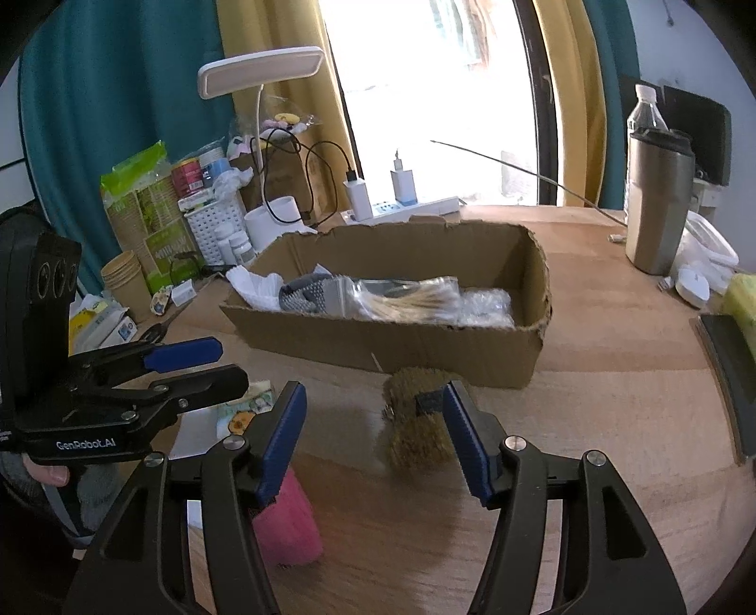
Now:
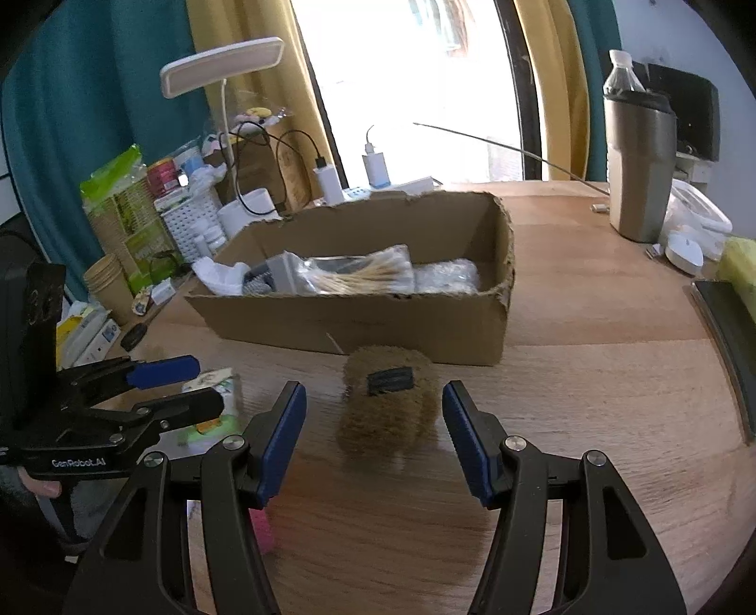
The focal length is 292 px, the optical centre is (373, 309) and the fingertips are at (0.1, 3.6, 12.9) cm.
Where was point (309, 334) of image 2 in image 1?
[350, 352]
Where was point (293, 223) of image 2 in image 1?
[329, 238]
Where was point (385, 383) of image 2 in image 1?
[432, 404]
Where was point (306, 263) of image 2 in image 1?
[357, 287]
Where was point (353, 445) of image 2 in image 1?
[401, 460]
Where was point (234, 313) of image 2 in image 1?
[273, 327]
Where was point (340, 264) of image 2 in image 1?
[388, 288]
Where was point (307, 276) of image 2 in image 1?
[361, 300]
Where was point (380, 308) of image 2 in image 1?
[431, 335]
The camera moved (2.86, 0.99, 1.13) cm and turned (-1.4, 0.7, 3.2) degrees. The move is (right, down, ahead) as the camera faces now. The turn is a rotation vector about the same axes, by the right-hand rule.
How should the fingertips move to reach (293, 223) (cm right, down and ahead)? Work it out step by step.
Same point in image 1: (329, 238)
Lens distortion: too large to triangulate
Depth by eye ≈ 28.8 cm
Right of the camera ≈ -8.4 cm
Down from the camera ≈ -9.0 cm
Offset = (right, down, depth) - fingertips = (-8.4, -9.0, 28.8) - (0.1, 3.6, 12.9) = (-8.5, -12.6, 15.9) cm
If I closed now, would that point be between the fingertips? no
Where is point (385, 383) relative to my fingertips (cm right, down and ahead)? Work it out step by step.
Same point in image 1: (432, 404)
Lens distortion: small
Corrected for the turn = (432, 404) rotated by (1.4, -0.7, -3.2) degrees = (433, 393)
Parallax in x = 433 - 385 = 48 px
Pixels from centre = 433 - 373 = 60 px
Depth = (focal length * move right - pixels from centre * move ahead) / parallax = (292 * 2.86 - 60 * 1.13) / 48 = (835.12 - 67.8) / 48 = 767.32 / 48 = 16.0 cm
Right of the camera = (x - centre x) * depth / focal length = (385 - 373) * 16.0 / 292 = 0.7 cm
Down from the camera = (y - centre y) * depth / focal length = (383 - 309) * 16.0 / 292 = 4.1 cm
Offset = (right, down, depth) - fingertips = (0.7, 4.1, 16.0) - (0.1, 3.6, 12.9) = (0.6, 0.5, 3.1) cm
If I closed now, would that point be between the fingertips? no
